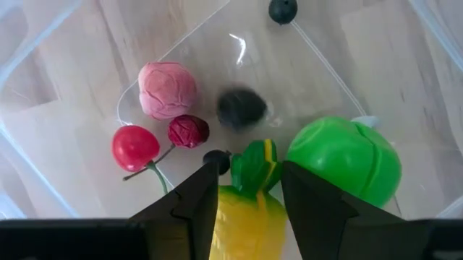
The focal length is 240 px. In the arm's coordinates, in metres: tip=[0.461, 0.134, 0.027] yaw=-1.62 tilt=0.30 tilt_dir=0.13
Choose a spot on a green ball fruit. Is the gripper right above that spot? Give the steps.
Green ball fruit: at (346, 160)
Going straight down, the gripper lands at: (254, 173)
Gap right in the picture ~ 0.037 m
Gap up in the picture ~ 0.008 m
Picture right, in the arm's axes = (cos(yaw), sin(yaw)) = (cos(-1.62), sin(-1.62)) = (-0.049, -0.999)
Picture up, in the arm's axes = (-sin(yaw), cos(yaw)) = (0.999, -0.049)
Move = gap right * picture right + gap up * picture up = 0.037 * (-0.049, -0.999) + 0.008 * (0.999, -0.049) = (0.006, -0.037) m
Goal = tip + move = (0.461, 0.134) + (0.006, -0.037) = (0.467, 0.097) m
Length of the move = sqrt(0.006**2 + (-0.037)**2) = 0.037 m
Lined up (within 0.02 m)? 0.037 >= 0.02, so no
